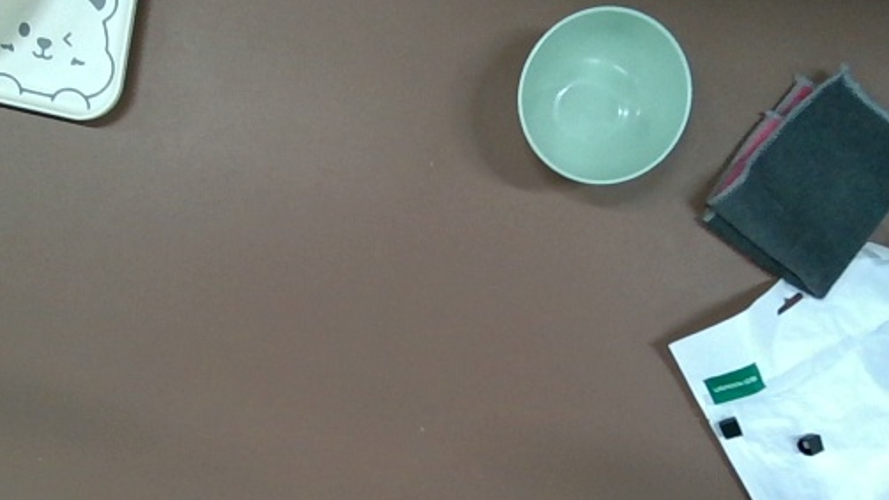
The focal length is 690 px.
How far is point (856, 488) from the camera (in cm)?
55.6
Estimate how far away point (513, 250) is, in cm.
54.8
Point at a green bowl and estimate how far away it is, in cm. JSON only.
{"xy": [607, 76], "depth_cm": 51.2}
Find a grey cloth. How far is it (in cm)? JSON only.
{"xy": [824, 181], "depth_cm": 51.5}
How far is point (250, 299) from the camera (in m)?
0.562
